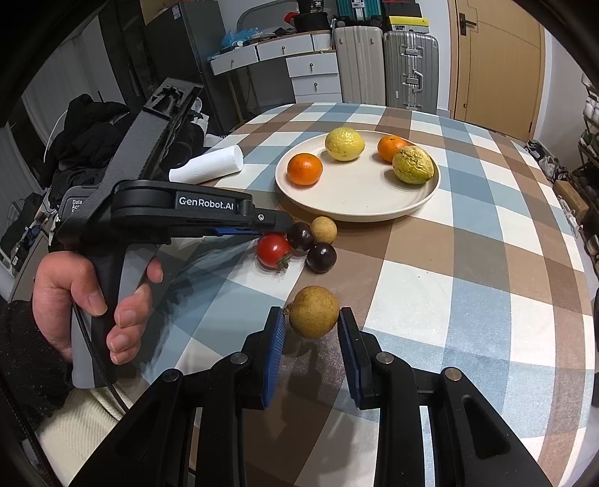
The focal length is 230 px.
If a flashlight at the larger orange at (304, 168) were aimed straight at the green fruit at (412, 165), which way across the photo would its beam point, left or right?
Options: right | left
Answer: right
If the green fruit at (412, 165) is handed over to where the larger orange at (304, 168) sits, which way does it travel in the image, left or right?
Options: left | right
Answer: left
